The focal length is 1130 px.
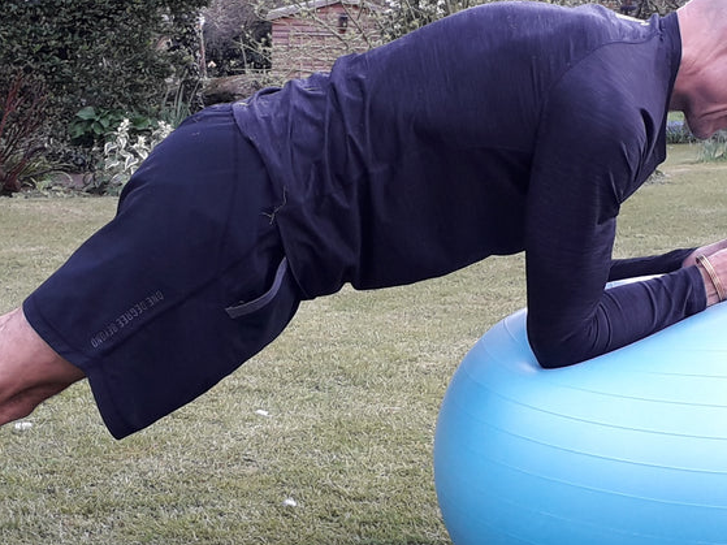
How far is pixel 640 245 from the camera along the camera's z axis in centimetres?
863

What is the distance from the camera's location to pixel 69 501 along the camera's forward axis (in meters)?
3.60

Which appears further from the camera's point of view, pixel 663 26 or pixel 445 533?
pixel 445 533

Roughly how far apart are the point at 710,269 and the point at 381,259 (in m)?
0.78

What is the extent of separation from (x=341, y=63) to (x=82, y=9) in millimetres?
11758

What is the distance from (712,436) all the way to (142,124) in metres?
11.9

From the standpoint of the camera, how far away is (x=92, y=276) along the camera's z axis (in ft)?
7.80

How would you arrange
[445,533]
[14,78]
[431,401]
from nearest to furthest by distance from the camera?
1. [445,533]
2. [431,401]
3. [14,78]

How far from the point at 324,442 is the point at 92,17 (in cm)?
1052

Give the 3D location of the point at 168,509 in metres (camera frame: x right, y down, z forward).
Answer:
(-0.62, 0.76, 3.55)

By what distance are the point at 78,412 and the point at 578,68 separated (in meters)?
2.95

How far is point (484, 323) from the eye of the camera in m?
6.21

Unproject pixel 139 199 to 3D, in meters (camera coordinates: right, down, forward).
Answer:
(-0.47, -0.15, 2.39)

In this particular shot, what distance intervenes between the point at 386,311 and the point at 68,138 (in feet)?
27.1

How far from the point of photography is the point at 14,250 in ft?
28.4

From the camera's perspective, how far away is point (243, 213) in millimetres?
2353

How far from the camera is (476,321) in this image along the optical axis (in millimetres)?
6232

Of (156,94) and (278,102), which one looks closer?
(278,102)

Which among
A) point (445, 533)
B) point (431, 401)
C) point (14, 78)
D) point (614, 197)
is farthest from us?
point (14, 78)

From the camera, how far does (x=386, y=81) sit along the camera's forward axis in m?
2.42

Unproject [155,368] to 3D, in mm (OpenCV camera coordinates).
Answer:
(-447, 206, 2405)

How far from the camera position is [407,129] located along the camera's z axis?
7.80 feet

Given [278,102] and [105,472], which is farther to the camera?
[105,472]
